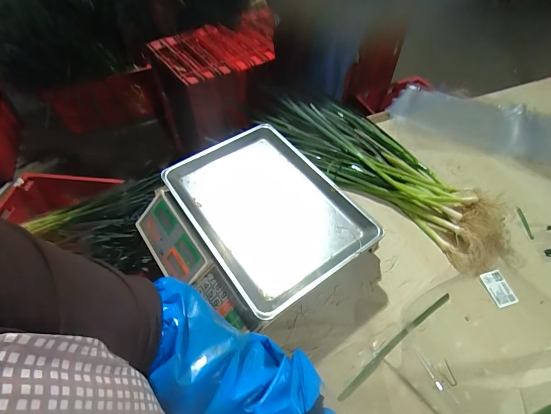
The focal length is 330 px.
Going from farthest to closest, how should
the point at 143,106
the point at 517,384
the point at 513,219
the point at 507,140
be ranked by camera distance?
1. the point at 143,106
2. the point at 507,140
3. the point at 513,219
4. the point at 517,384

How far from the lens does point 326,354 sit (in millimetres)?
514

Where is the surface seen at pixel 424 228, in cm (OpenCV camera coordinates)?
(29.3, 4.3, 64.5)

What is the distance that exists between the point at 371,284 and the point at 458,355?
0.162 m

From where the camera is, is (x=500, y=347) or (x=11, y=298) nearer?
(x=11, y=298)

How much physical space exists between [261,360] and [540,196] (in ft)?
2.355

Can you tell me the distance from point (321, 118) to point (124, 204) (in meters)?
0.794

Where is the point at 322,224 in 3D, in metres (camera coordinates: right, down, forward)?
(0.098, 0.037, 0.684)

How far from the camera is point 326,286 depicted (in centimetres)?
57.5

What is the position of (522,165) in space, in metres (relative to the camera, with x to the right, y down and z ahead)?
(0.569, -0.095, 0.756)

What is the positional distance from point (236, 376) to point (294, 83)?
998 millimetres

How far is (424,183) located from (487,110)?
1.221 ft

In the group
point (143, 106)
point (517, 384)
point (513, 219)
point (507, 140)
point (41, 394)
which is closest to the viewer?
point (41, 394)

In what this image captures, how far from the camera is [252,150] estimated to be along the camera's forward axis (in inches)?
25.56

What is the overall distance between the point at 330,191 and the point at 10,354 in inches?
19.16

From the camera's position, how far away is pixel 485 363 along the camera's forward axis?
1.634 ft

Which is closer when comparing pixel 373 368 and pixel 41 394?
pixel 41 394

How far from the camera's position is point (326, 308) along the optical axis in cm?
55.5

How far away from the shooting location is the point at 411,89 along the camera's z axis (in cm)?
92.3

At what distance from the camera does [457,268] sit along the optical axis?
1.941ft

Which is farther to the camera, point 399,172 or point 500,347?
point 399,172

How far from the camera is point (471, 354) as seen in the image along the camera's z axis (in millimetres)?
506

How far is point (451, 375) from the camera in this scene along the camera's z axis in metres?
0.489
